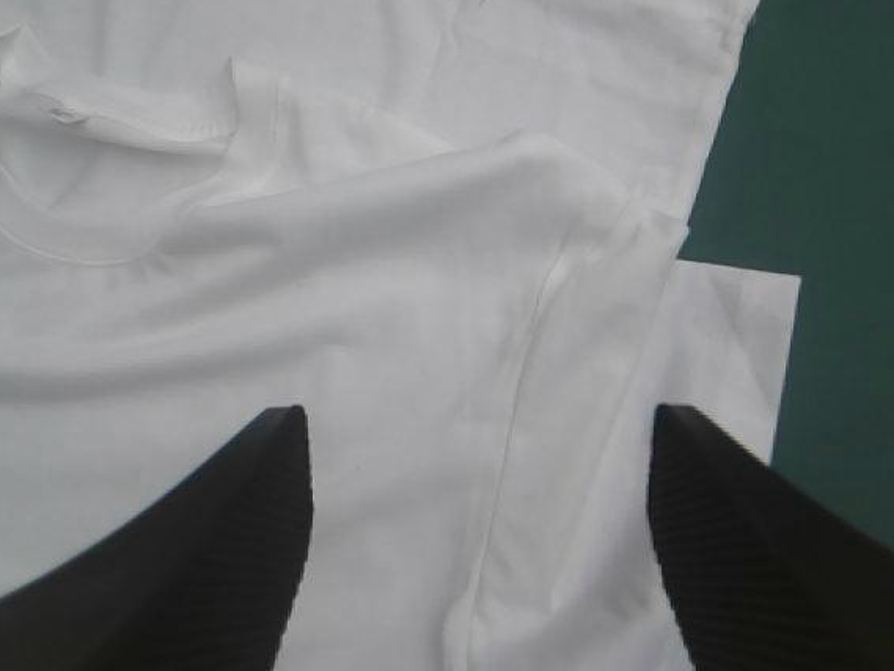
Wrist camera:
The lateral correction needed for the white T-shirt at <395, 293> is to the left.
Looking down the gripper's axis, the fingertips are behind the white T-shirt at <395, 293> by 20.0 centimetres.
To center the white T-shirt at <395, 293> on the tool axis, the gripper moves 3.2 centimetres left and 5.8 centimetres down.
